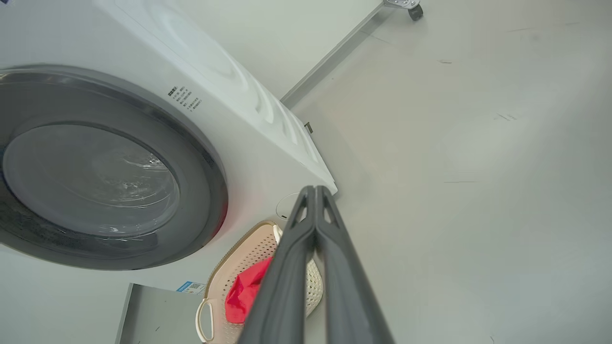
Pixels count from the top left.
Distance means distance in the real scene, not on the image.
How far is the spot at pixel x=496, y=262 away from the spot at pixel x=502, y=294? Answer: Close to 4.9 cm.
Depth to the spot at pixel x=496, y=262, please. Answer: About 37.2 cm from the camera.
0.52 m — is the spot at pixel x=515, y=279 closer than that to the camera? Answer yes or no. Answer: yes
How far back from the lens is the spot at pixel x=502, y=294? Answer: Roughly 34.6 cm from the viewpoint.
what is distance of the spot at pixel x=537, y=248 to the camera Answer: The camera is 34.6 cm from the spot at pixel x=537, y=248.
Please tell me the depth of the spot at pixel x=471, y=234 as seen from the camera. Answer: The spot at pixel x=471, y=234 sits about 41.3 cm away.
